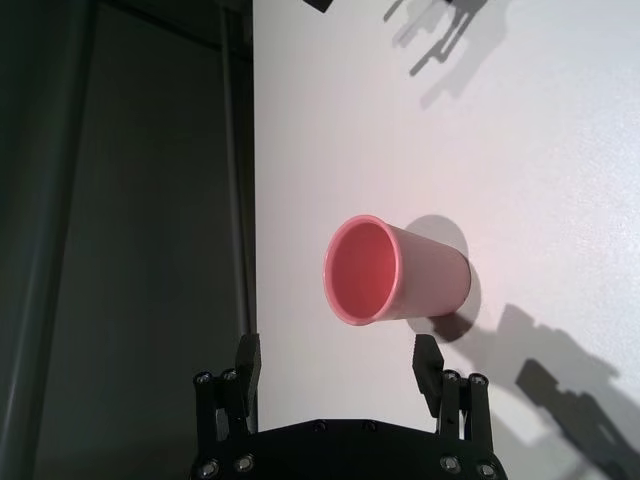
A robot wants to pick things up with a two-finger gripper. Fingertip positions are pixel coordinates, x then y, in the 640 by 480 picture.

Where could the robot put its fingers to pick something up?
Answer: [[380, 341], [398, 205]]

